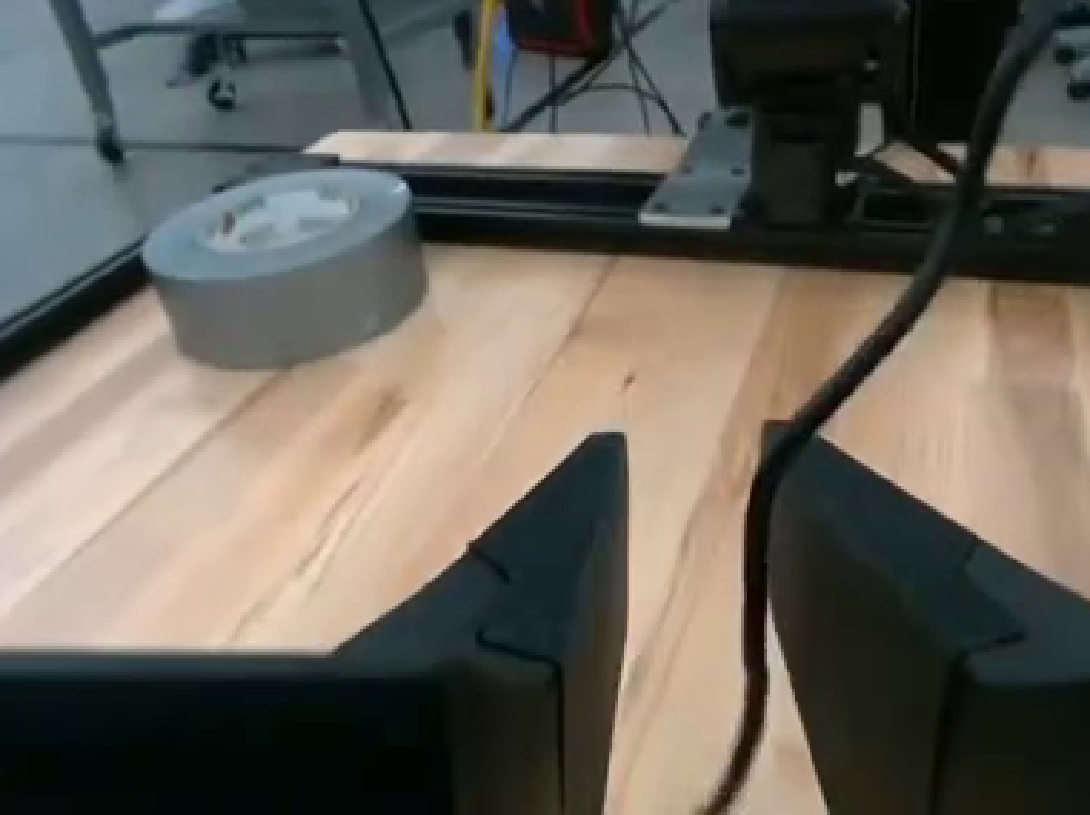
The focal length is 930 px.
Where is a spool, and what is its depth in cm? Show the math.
Pixel: (284, 261)
Edge pixels: (160, 301), (415, 237)
Size in the image = √((415 - 160)² + (301 - 237)²) = 263 px
Actual size ≈ 12.5 cm
Depth = focal length · actual size / size in the image = 930 · 12.5 / 263 = 44.2 cm
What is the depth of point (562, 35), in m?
3.398
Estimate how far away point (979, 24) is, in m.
0.811
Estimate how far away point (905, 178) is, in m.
0.488
